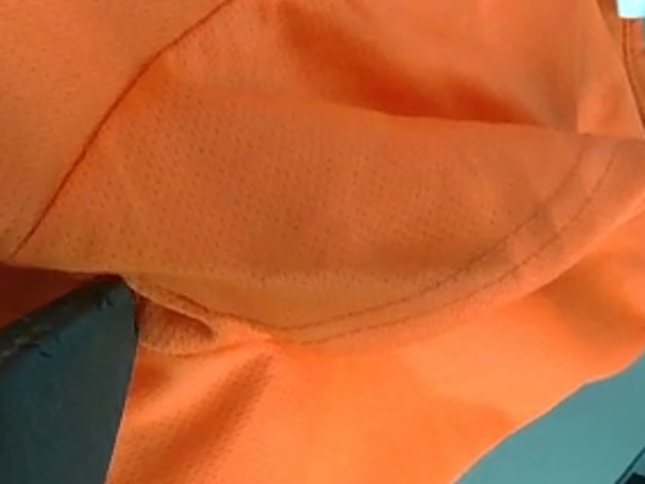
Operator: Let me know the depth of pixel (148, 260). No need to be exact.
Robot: around 147 mm
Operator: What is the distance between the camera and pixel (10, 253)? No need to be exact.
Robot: around 140 mm
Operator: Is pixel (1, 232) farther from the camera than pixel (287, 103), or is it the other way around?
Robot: pixel (287, 103)
